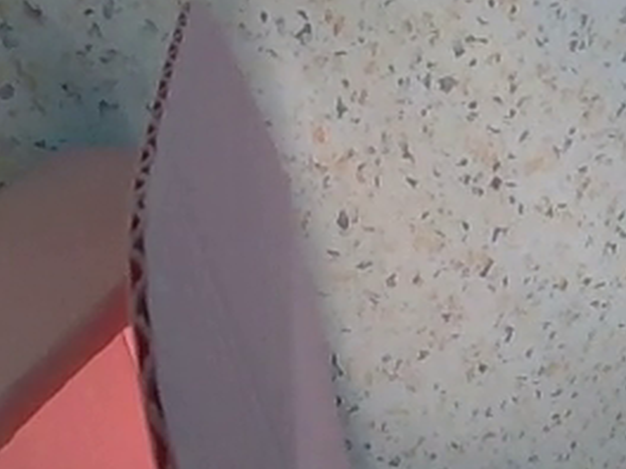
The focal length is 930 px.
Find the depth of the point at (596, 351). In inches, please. 9.9 in.
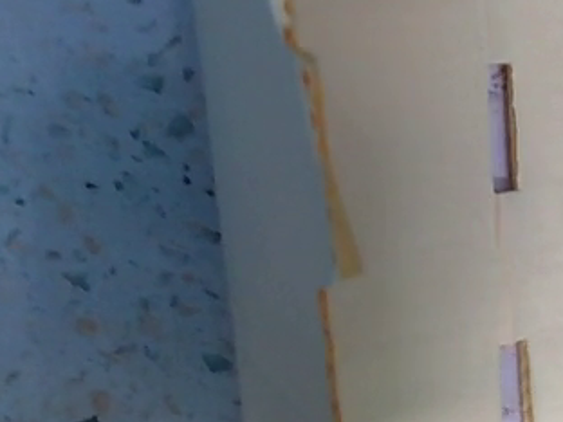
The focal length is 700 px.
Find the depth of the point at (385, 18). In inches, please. 4.2 in.
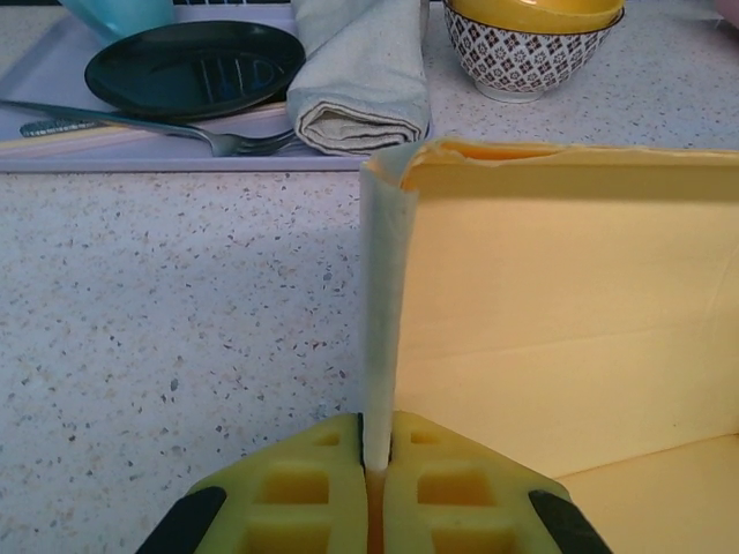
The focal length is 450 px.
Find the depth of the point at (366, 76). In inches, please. 11.6 in.
